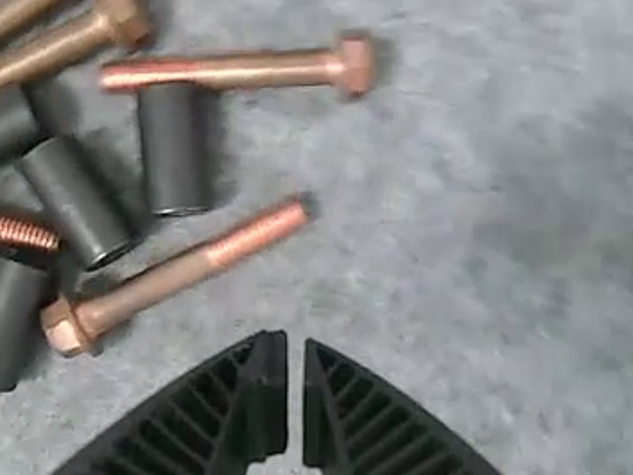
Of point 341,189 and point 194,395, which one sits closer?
point 194,395

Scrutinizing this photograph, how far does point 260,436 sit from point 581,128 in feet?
0.489

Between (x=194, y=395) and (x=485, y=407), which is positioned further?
(x=485, y=407)

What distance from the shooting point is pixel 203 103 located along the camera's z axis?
22.7cm

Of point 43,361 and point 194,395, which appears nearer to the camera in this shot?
point 194,395

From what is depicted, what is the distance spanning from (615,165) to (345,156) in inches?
3.04

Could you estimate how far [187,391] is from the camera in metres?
0.115

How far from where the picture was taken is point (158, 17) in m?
0.230

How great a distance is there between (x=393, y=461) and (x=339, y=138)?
13.9 centimetres

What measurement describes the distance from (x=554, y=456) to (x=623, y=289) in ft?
0.166

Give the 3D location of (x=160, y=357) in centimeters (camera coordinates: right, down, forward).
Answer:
(-4.3, 3.3, 22.6)

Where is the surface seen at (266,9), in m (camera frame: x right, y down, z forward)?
(-0.014, -0.065, 0.230)

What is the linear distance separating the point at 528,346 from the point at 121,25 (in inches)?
5.55

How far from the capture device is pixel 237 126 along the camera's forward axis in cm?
22.8

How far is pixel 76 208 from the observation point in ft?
0.695

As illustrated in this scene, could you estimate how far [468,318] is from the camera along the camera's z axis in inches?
8.90

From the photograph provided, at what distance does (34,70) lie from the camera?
0.723ft

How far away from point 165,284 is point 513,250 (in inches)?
3.81

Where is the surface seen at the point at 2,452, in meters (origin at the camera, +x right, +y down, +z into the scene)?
(-0.085, 0.059, 0.226)

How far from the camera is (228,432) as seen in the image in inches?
4.26

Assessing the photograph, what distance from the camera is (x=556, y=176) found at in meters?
0.227
